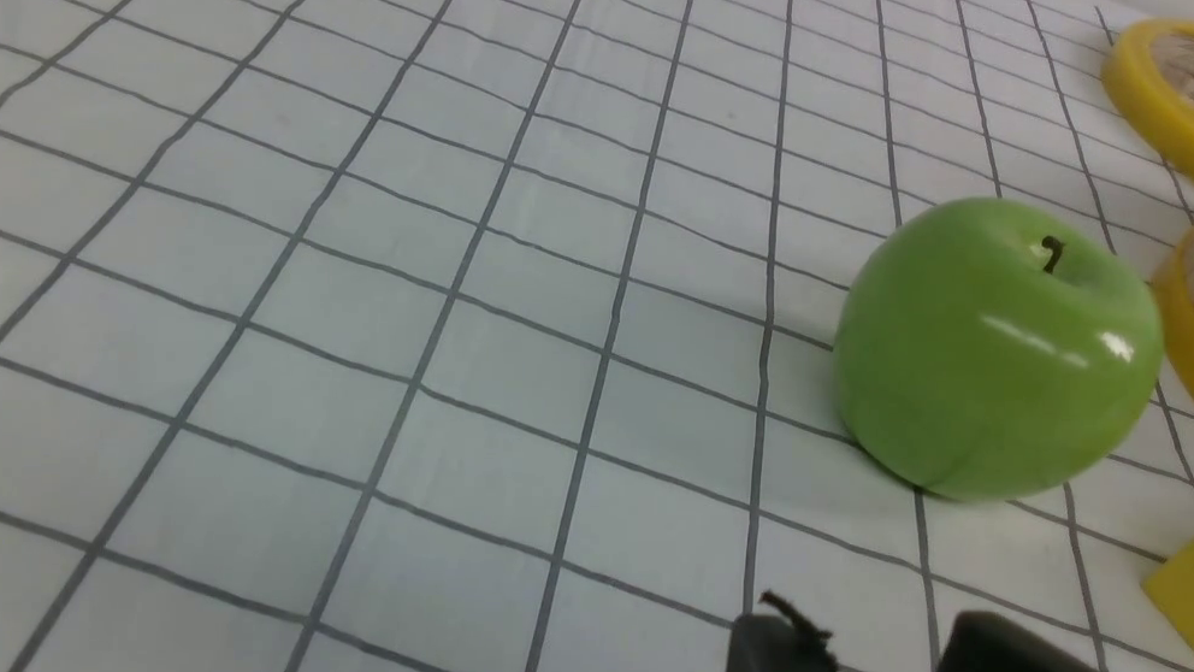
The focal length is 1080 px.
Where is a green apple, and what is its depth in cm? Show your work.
Pixel: (999, 332)
Endpoints: (909, 480), (1074, 231)
Span in pixels = sqrt((1074 - 909)**2 + (480 - 231)**2) = 299 px
Real span ~ 7.8 cm
Distance = focal length * real span / span in pixels = 1080 * 7.8 / 299 = 28.2 cm
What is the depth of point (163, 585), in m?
0.231
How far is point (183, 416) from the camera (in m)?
0.262
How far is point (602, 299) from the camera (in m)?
0.335
